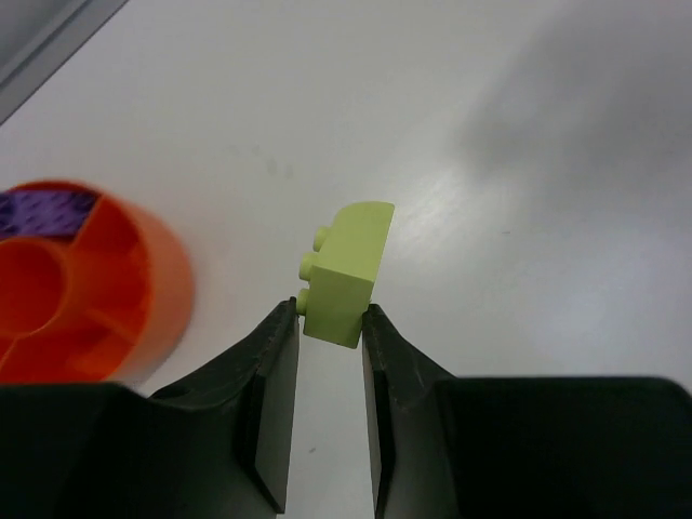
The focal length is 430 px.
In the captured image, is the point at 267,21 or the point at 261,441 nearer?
the point at 261,441

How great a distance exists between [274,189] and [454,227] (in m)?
0.164

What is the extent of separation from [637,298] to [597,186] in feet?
0.339

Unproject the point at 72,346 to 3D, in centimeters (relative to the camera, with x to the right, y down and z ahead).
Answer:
(-21.7, 6.8, 32.9)

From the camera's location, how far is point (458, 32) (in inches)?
15.20

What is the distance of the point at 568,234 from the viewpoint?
0.369 meters

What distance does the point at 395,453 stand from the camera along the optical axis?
0.177ft

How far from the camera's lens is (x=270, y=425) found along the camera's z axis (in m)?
0.089

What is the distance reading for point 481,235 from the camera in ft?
1.216

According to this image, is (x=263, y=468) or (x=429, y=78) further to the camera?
(x=429, y=78)

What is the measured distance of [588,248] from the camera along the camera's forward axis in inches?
14.45

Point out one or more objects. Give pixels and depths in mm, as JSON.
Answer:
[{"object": "yellow-green lego", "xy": [346, 270], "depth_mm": 132}, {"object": "divided orange bowl", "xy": [162, 292], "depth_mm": 284}]

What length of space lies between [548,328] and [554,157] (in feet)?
0.494

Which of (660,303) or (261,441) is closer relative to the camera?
(261,441)

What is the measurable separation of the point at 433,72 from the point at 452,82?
0.065 ft

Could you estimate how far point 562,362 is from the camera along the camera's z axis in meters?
0.360

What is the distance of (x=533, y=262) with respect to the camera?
1.205ft

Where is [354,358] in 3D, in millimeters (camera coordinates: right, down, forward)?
(3, 85, 365)
